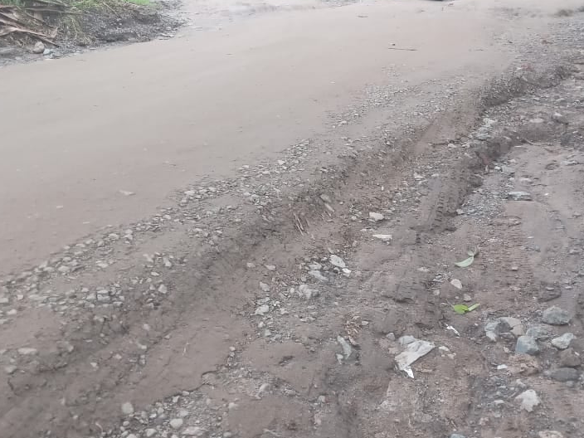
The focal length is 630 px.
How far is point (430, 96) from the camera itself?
23.5ft

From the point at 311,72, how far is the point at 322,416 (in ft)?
20.1

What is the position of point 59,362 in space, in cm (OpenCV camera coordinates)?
(-108, 66, 291)

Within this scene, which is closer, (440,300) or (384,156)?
(440,300)

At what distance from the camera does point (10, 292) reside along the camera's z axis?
3.31 m

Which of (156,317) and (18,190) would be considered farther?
(18,190)

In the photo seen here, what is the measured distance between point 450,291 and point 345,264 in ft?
2.31

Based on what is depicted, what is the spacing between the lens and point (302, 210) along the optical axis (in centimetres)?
464

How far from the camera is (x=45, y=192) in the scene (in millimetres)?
4551

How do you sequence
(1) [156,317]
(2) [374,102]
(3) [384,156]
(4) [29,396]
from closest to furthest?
(4) [29,396] → (1) [156,317] → (3) [384,156] → (2) [374,102]

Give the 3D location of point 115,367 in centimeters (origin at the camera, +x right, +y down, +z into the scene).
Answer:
(-84, 71, 300)

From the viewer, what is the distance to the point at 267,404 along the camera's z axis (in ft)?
9.52

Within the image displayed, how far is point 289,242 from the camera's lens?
14.1ft

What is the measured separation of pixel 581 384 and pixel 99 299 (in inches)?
97.6

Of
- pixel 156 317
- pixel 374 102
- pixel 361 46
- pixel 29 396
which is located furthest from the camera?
pixel 361 46

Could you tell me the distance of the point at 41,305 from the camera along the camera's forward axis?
127 inches

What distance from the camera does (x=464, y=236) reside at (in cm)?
465

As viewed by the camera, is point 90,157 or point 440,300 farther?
point 90,157

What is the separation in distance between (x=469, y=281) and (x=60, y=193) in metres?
2.89

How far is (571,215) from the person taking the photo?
479cm

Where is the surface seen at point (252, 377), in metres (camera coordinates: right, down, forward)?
(-0.19, 0.78, 3.07)

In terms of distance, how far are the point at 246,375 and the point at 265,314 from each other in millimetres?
542

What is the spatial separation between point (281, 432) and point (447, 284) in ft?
5.68
